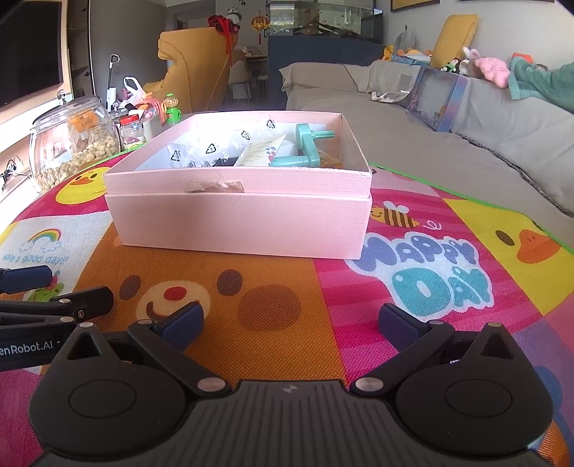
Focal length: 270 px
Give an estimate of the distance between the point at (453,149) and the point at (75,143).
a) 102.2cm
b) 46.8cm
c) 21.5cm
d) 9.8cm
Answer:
a
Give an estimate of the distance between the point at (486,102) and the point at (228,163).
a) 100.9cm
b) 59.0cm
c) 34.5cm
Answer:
a
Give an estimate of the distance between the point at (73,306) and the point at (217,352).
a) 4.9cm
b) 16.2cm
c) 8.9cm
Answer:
c
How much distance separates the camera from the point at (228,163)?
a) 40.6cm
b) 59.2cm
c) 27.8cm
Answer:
c
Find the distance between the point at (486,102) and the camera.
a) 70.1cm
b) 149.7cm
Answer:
a
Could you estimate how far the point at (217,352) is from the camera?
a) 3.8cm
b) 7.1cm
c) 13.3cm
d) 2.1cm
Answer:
c
